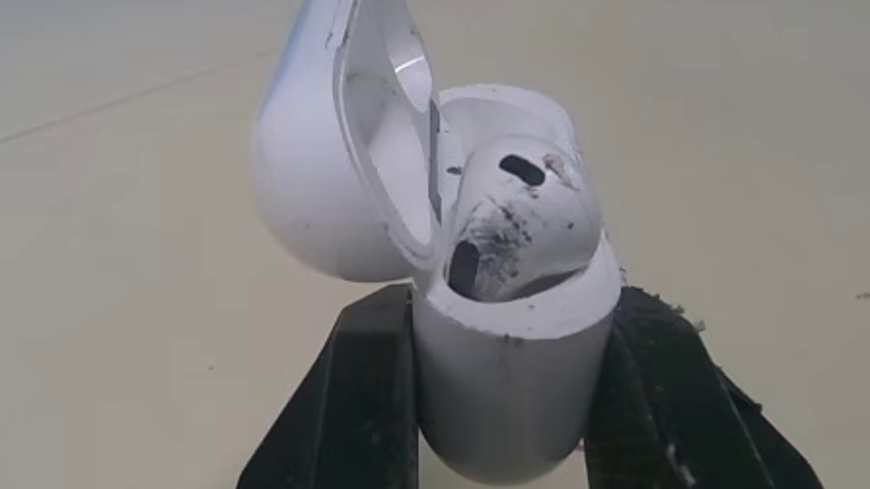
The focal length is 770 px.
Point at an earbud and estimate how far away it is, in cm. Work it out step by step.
Location: (526, 221)
Endpoints: (523, 137), (523, 295)
Apparent span = 295 - 137 = 158 px
Actual span: about 1.5 cm
Depth = focal length * actual span / apparent span = 770 * 1.5 / 158 = 7.3 cm
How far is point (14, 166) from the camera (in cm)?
25.0
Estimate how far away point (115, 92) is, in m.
0.30
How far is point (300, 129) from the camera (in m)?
0.07
